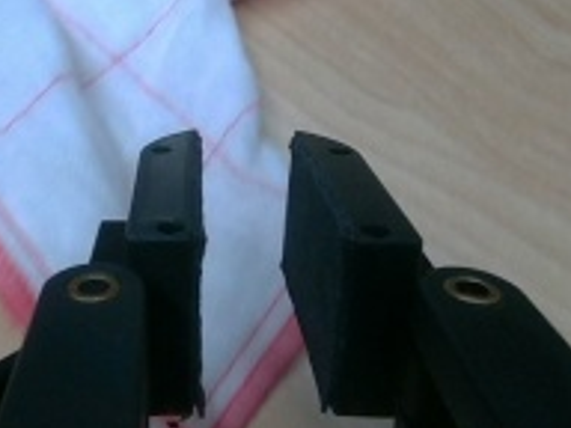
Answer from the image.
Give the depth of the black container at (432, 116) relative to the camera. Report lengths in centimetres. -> This image doesn't seem to have a black container in it.
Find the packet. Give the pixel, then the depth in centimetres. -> I can't answer that: there isn't a packet in the photo.
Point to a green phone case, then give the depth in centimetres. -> I don't see the green phone case anywhere in the frame.
